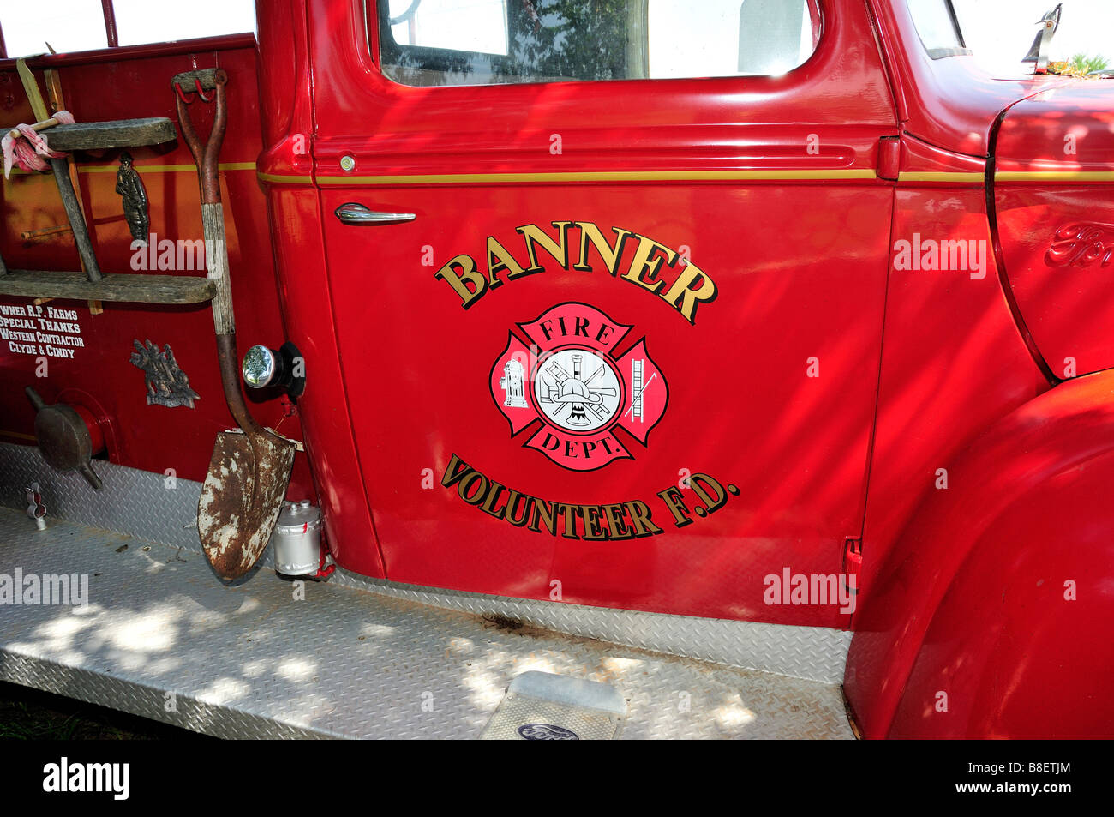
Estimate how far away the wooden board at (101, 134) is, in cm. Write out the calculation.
Edge pixels: (47, 140), (176, 130)
Actual size ≈ 29.4 cm
Size in pixels = √((176 − 47)² + (140 − 130)²) = 129 px
Focal length ≈ 810 px
Depth = focal length × actual size / size in pixels = 810 × 29.4 / 129 = 184.6 cm
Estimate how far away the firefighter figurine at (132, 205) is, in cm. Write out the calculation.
Edge pixels: (120, 155), (146, 245)
Actual size ≈ 22.5 cm
Size in pixels = √((146 − 120)² + (245 − 155)²) = 94 px
Depth = focal length × actual size / size in pixels = 810 × 22.5 / 94 = 193.9 cm
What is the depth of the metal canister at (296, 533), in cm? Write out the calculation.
Edge pixels: (302, 499), (302, 577)
Actual size ≈ 18.4 cm
Size in pixels = 577 − 499 = 78 px
Depth = focal length × actual size / size in pixels = 810 × 18.4 / 78 = 191.1 cm
